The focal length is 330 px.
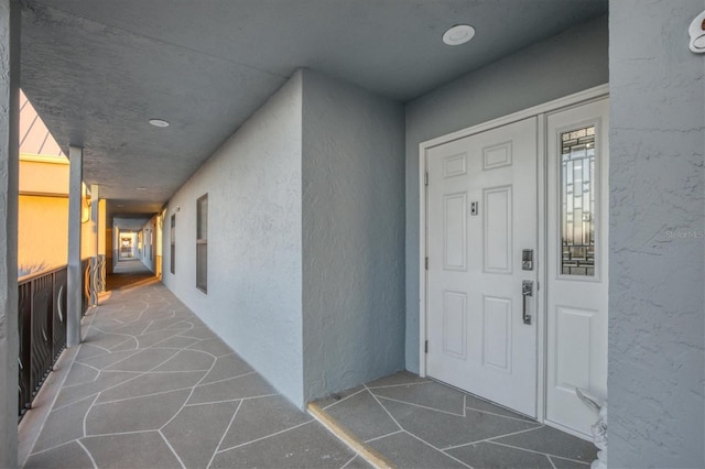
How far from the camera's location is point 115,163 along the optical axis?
527cm

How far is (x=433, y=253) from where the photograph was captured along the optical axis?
2.88m

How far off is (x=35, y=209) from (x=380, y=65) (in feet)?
33.1

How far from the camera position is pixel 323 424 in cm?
228

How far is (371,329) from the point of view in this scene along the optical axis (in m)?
2.85

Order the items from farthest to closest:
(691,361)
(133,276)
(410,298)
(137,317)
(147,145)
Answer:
(133,276)
(137,317)
(147,145)
(410,298)
(691,361)

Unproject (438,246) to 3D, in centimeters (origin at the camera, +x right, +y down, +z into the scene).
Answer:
(73, 10, 283)

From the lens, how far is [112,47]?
2.19 metres

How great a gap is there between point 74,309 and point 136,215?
11.6m

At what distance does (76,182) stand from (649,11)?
5.55 m

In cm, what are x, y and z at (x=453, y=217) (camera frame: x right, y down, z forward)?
(82, -14, 272)

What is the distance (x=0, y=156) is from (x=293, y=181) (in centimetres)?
156

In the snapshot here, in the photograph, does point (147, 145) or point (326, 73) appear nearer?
point (326, 73)

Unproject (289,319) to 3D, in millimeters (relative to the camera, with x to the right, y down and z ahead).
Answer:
(-502, 677, 2652)

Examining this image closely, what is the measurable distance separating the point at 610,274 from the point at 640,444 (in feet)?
1.73

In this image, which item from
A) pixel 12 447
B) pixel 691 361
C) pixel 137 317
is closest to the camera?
pixel 691 361

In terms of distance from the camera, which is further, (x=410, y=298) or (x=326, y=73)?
(x=410, y=298)

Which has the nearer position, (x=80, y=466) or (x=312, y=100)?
(x=80, y=466)

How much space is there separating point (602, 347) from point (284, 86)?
2848 millimetres

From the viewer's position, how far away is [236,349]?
382cm

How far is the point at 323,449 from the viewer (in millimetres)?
2018

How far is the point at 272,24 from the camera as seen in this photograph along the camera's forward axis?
2.00 metres

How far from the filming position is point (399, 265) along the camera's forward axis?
305 centimetres
